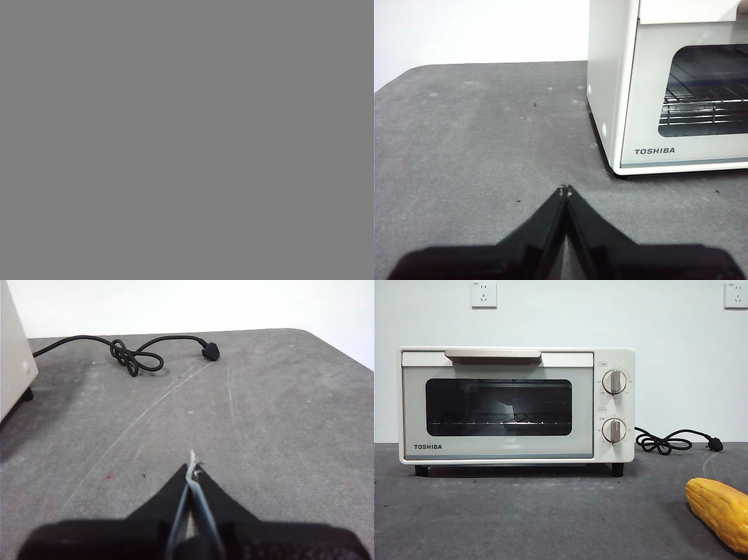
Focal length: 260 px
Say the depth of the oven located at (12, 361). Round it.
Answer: 14 inches
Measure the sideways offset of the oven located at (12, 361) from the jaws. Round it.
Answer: left: 9 inches
